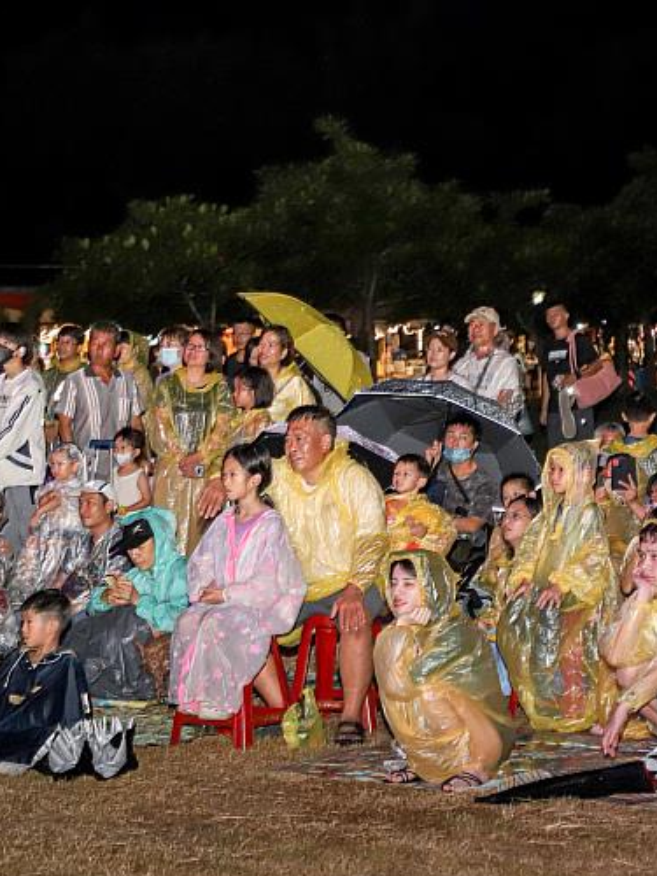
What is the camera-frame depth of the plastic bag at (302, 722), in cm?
751.6
